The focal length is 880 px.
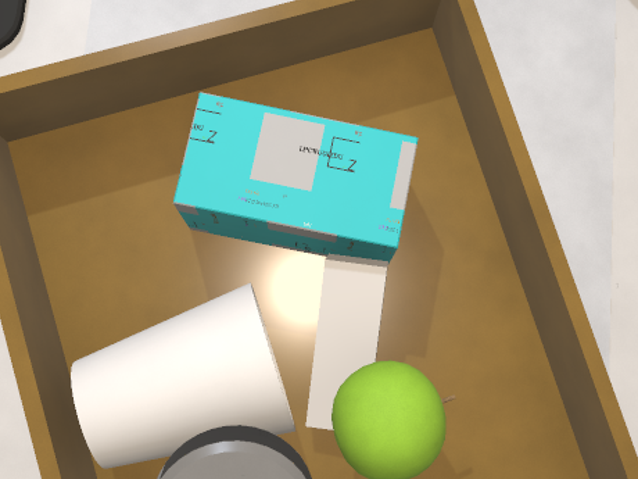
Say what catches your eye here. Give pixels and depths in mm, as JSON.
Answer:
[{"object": "box", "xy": [294, 179], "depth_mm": 486}, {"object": "cup", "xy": [180, 382], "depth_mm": 457}, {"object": "block", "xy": [344, 329], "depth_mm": 503}]

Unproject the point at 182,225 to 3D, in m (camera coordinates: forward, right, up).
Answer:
(0.555, -0.085, 0.009)

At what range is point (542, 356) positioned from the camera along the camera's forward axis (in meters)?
0.54

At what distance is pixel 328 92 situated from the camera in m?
0.57

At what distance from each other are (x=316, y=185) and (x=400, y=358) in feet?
0.42

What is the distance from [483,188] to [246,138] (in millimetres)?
165

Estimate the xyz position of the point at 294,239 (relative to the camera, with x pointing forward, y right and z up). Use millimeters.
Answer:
(516, -14, 0)

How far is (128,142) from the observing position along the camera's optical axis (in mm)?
565

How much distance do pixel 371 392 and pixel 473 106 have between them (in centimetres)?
19.6

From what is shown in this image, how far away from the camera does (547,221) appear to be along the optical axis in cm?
48.5

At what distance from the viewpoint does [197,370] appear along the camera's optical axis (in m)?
0.46

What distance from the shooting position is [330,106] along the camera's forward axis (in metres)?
0.57

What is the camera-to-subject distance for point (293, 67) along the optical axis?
1.890ft

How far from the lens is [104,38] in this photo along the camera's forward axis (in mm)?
581
